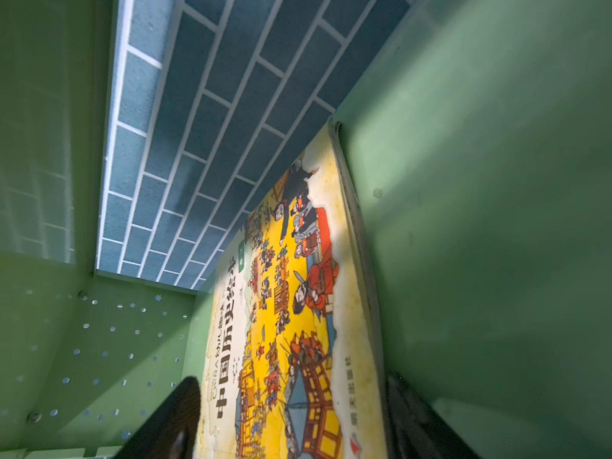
**In this picture, how far from the camera is point (x=358, y=296)?**
123 millimetres

**Please determine whether point (x=154, y=197) is closer to the camera than point (x=536, y=15).**
no

**Estimate depth: point (x=427, y=417).**
70 millimetres

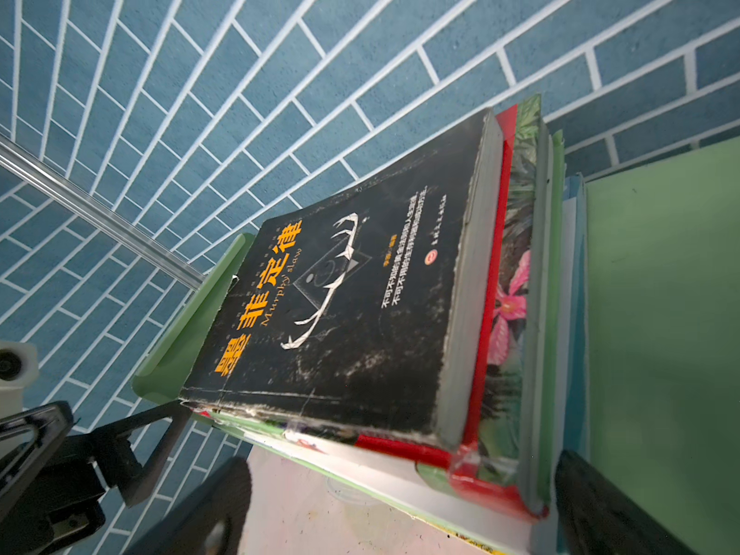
**In this picture, how far from the camera is point (x=367, y=199)?**
196 millimetres

**Please determine whether point (x=243, y=145) is closer to the camera than point (x=391, y=222).**
no

**Estimate depth: point (x=175, y=133).**
491 millimetres

